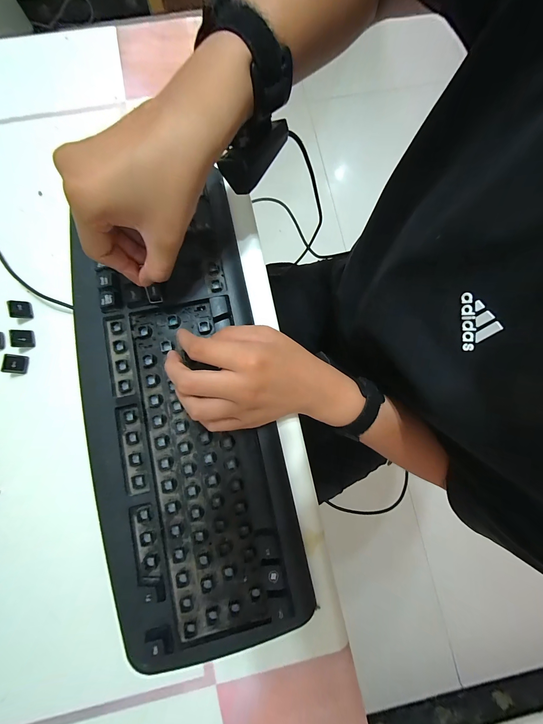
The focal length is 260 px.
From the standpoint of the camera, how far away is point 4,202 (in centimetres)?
28.5

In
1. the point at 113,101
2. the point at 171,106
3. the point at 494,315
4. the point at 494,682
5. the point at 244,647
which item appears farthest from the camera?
the point at 494,682

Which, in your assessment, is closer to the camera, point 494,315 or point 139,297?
point 494,315

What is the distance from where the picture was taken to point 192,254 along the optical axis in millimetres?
267

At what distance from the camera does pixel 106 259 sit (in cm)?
19.8

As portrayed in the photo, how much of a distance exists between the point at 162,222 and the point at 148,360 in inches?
4.86

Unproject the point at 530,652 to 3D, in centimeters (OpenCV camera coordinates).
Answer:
(82.2, 92.2, 83.6)

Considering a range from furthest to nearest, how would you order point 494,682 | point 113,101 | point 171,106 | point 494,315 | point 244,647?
point 494,682 > point 113,101 > point 244,647 > point 494,315 > point 171,106

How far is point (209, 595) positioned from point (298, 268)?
523mm

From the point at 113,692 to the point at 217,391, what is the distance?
10.76 inches

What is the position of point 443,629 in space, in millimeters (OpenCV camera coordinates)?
(576, 895, 880)

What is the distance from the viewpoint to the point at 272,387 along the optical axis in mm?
206

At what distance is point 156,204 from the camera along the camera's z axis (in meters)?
0.174

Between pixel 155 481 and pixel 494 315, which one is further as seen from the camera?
pixel 155 481

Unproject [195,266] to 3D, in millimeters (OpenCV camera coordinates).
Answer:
(-78, -98, 270)

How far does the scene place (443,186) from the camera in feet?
0.641

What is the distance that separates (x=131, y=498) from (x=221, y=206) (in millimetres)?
284

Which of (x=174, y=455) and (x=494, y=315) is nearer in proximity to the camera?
(x=494, y=315)

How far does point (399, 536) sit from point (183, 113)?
1329 mm

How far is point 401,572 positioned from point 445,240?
1220mm

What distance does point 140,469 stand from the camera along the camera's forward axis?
0.768 feet

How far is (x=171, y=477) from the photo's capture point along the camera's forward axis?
235 millimetres

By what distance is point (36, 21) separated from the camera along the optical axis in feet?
3.793
